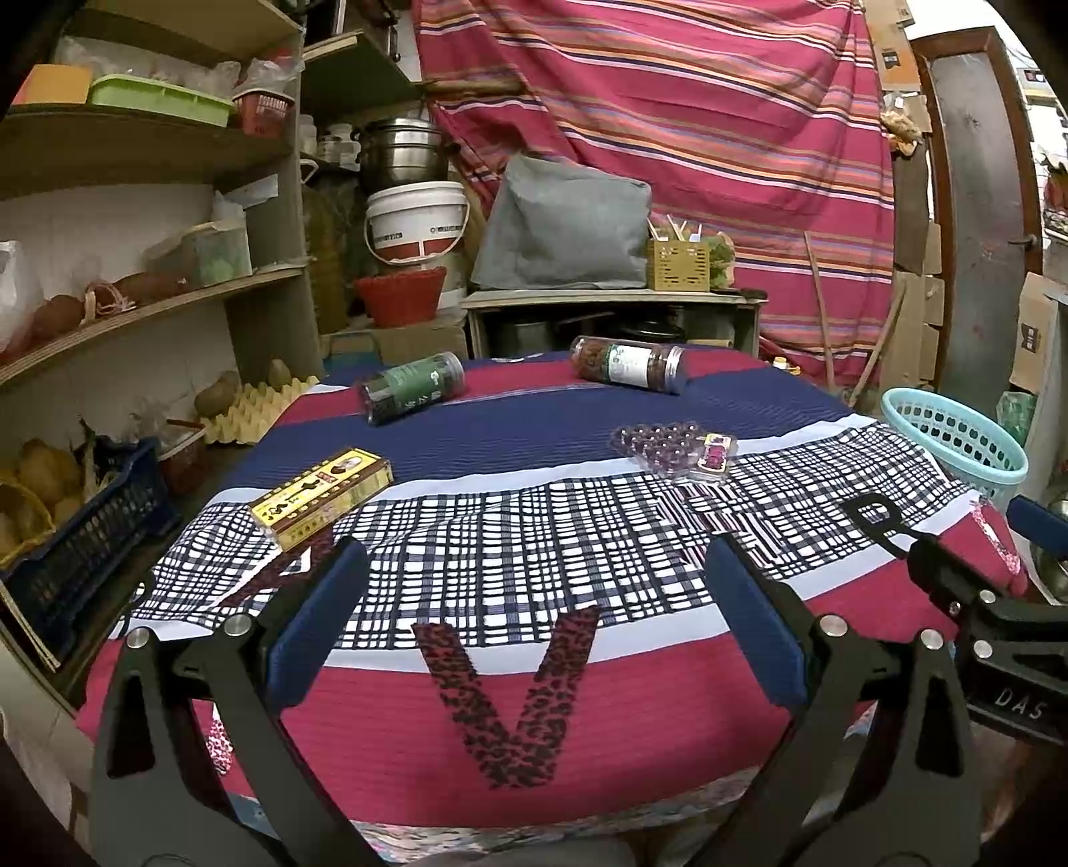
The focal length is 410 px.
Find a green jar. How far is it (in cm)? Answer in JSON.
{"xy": [412, 397], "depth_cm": 47.0}
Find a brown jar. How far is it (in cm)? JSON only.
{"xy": [629, 365], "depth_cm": 49.0}
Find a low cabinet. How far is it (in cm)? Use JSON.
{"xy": [615, 321], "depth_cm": 109.0}
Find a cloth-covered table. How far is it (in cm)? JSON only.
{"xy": [535, 701], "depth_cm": 15.5}
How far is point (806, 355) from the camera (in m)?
1.371
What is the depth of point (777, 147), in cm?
106.5
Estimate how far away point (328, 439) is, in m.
0.429
